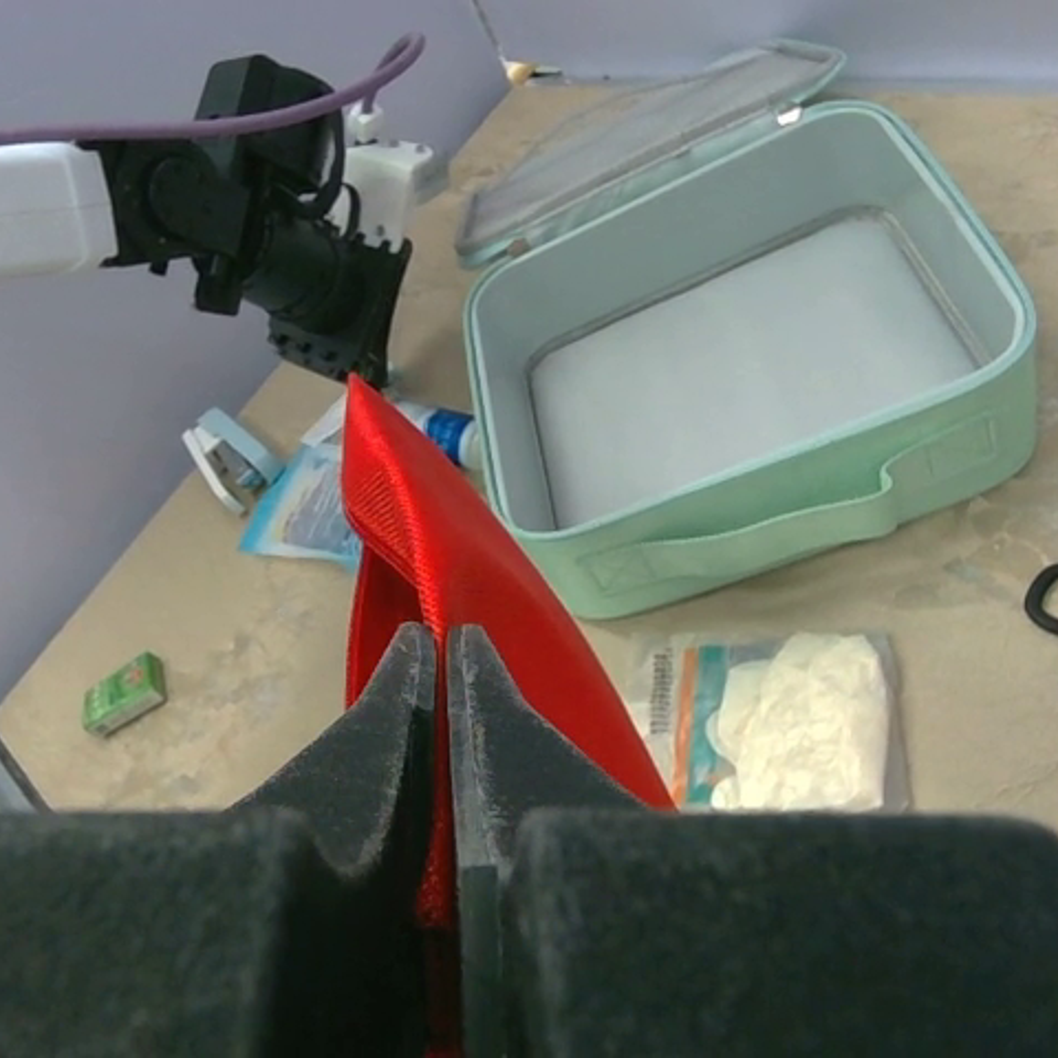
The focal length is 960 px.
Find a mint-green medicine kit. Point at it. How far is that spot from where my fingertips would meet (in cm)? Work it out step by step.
Where the fingertips would meet: at (441, 642), depth: about 15.0 cm
Mint-green medicine kit: at (754, 375), depth: about 54.2 cm
Forward = object depth - fingertip depth = 54.2 - 15.0 = 39.2 cm
Right of the fingertips: about 17.3 cm
Down from the fingertips: about -11.1 cm
Distance = sqrt(forward^2 + right^2 + down^2) = sqrt(39.2^2 + 17.3^2 + (-11.1)^2) = 44.3 cm
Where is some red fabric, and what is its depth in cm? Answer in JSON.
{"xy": [444, 574], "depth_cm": 15.8}
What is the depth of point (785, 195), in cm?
55.6
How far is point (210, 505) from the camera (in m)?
0.735
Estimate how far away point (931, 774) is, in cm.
39.4
